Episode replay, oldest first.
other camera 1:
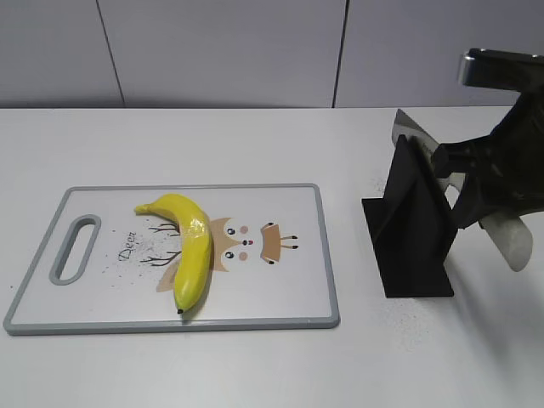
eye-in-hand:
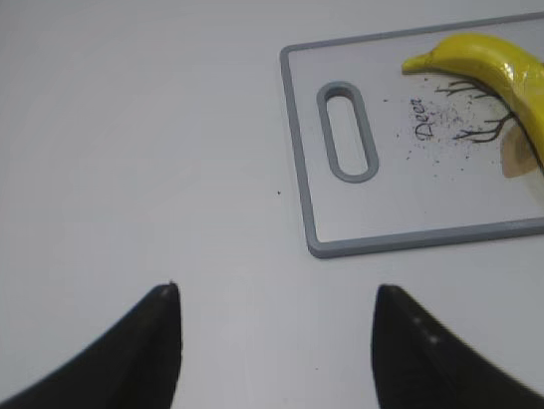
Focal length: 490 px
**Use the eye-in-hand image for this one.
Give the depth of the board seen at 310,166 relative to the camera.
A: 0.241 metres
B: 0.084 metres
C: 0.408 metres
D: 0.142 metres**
C: 0.408 metres

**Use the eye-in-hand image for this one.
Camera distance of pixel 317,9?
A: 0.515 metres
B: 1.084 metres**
A: 0.515 metres

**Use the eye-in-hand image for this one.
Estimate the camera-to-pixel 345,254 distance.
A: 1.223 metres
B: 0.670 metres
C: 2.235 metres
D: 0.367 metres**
D: 0.367 metres

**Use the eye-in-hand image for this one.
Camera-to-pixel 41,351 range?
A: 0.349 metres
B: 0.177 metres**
A: 0.349 metres

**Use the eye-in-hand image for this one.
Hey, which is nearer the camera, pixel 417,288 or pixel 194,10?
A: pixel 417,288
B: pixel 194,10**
A: pixel 417,288

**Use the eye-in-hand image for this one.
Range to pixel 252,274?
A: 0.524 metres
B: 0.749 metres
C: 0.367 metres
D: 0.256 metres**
C: 0.367 metres

